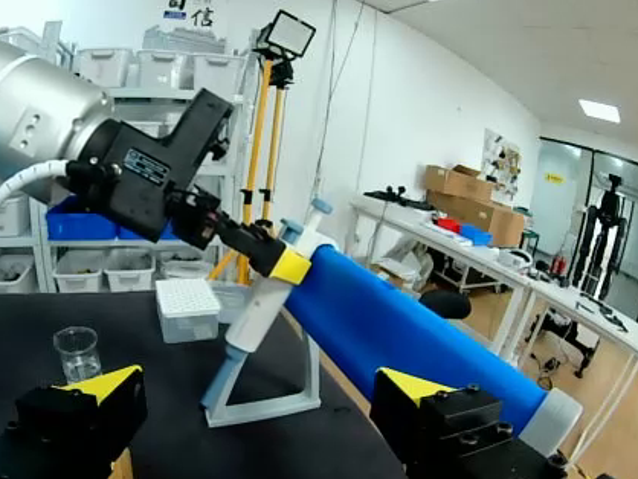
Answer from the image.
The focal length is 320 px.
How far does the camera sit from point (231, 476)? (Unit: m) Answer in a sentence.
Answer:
In this image, the depth of point (231, 476) is roughly 0.283 m.
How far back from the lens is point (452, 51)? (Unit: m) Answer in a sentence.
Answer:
Relative to the camera, point (452, 51) sits at a depth of 3.041 m.
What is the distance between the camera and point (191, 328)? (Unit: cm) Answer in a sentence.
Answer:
From the viewpoint of this photo, point (191, 328) is 51.6 cm away.
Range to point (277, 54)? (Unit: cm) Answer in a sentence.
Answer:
From where the picture was taken, point (277, 54) is about 151.3 cm away.
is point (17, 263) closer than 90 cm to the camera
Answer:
no
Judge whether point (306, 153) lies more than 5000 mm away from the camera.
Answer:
no
